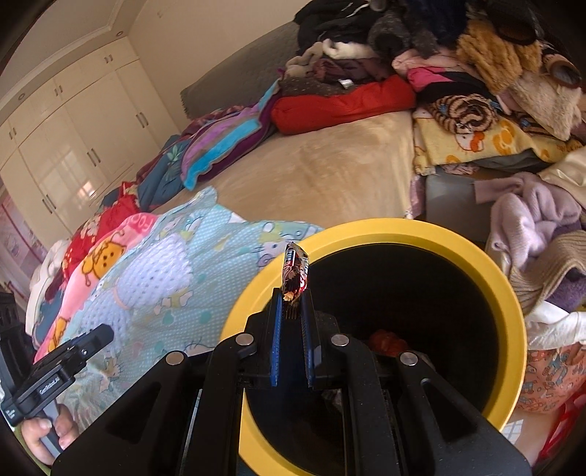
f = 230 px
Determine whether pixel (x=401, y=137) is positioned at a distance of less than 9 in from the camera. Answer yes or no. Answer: No.
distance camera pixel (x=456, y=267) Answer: 176 mm.
